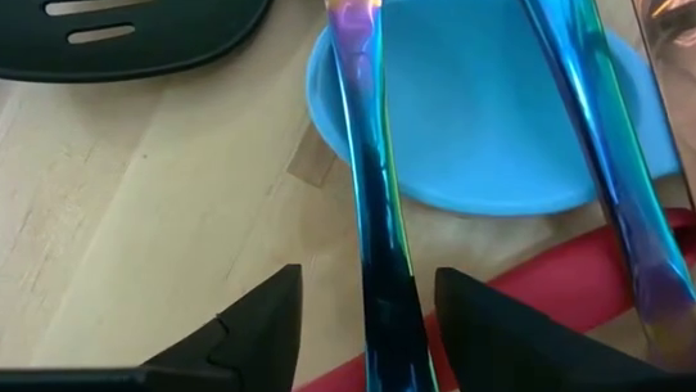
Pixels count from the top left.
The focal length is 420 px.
How far off is the surface at (190, 368) from the black slotted spatula seen at (98, 22), in cm? 12.8 cm
does the camera sit more than 7 cm from the surface at (617, 39) yes
Estimate, in the real 3D scene, the distance from the red handle seen at (533, 284) to the iridescent purple-blue stick seen at (370, 196). In cm, please. 5.0 cm
How far away does the iridescent purple-blue stick seen at (370, 196) sit from the point where this was shot, in cm? 10.9 cm
Check whether the red handle seen at (533, 284) lies at a greater depth than the black slotted spatula seen at (98, 22). no
